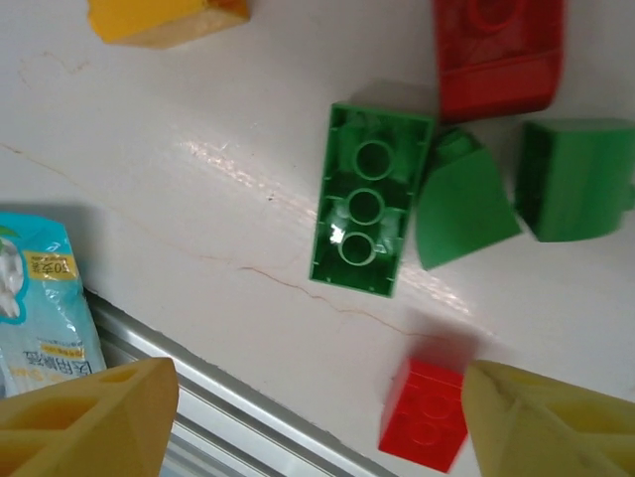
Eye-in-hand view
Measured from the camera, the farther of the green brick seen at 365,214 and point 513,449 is the green brick seen at 365,214.
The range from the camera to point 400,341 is 176mm.
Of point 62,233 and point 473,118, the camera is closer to point 473,118.
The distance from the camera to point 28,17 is 156mm.
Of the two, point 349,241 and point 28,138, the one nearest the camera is point 349,241.
